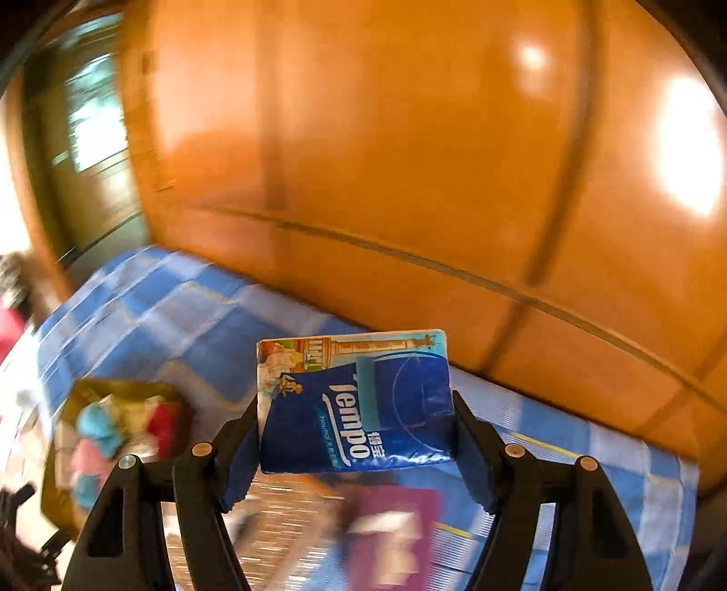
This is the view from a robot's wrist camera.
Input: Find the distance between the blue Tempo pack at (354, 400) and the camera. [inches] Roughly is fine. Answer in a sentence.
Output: The blue Tempo pack at (354, 400) is at a depth of 4 inches.
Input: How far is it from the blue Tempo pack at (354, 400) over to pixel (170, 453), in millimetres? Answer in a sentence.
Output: Measured point to point, the blue Tempo pack at (354, 400) and pixel (170, 453) are 322 millimetres apart.
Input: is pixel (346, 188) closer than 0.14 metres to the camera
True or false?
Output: false
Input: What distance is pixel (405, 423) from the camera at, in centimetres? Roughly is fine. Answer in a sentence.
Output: The camera sees pixel (405, 423) at a depth of 9 centimetres.
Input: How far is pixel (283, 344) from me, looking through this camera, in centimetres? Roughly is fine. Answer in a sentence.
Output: The distance between the lens and pixel (283, 344) is 10 centimetres.
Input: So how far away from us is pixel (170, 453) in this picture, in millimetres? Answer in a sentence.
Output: The camera sees pixel (170, 453) at a depth of 263 millimetres.
